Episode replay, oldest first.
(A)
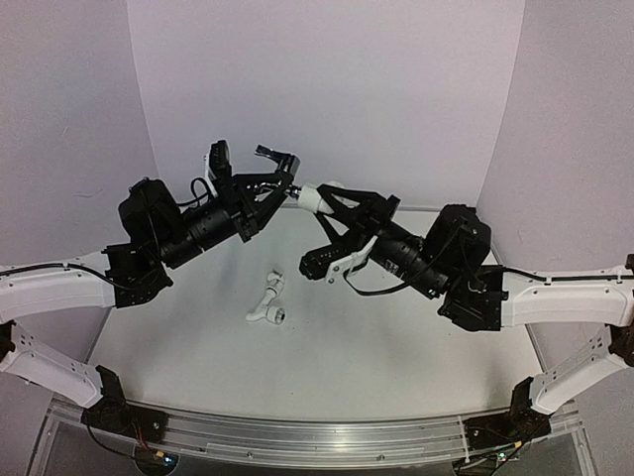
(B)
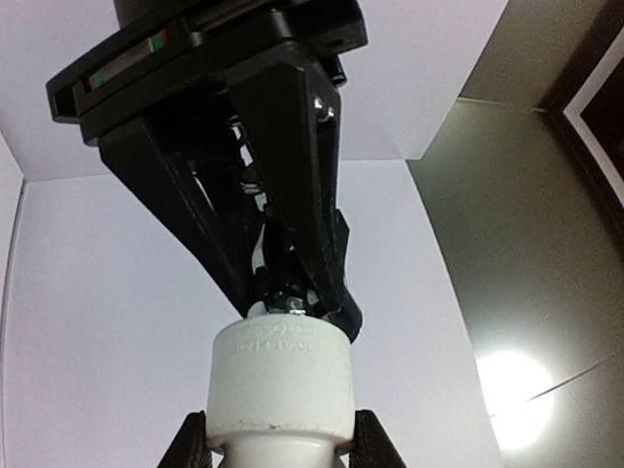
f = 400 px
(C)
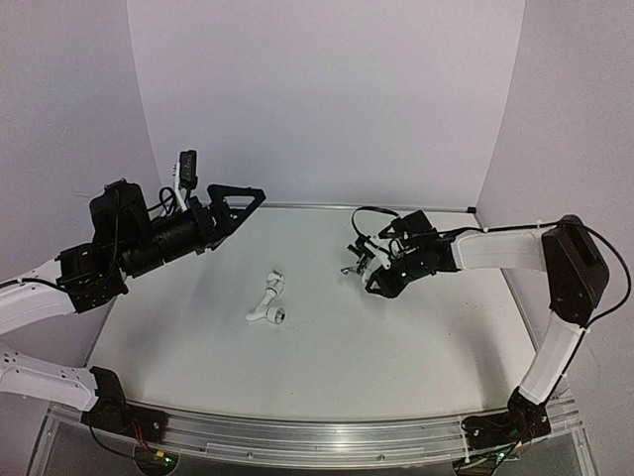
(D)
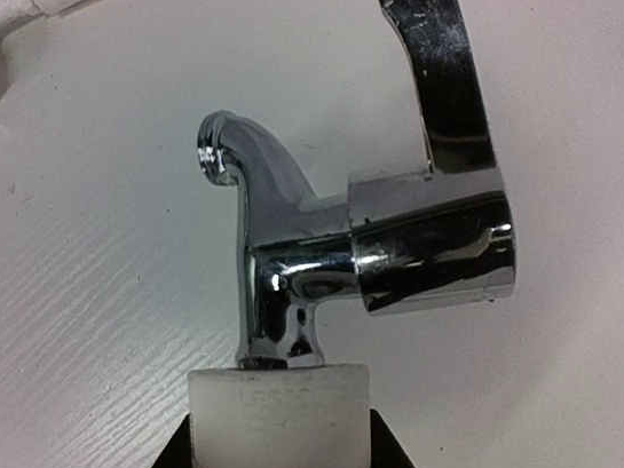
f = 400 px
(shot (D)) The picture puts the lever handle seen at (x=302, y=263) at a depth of 2.9 inches.
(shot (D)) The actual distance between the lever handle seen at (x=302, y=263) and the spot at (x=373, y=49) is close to 6.2 inches.
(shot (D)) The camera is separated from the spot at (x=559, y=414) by 6.7 inches.
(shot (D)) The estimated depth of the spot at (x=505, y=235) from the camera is 2.7 inches.
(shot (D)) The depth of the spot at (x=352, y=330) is 6.6 inches.
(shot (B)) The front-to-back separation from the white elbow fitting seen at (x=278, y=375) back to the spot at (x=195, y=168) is 1.2 inches.
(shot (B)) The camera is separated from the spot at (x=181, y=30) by 3.5 inches.
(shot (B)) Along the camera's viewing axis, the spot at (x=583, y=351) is 34.6 inches out.
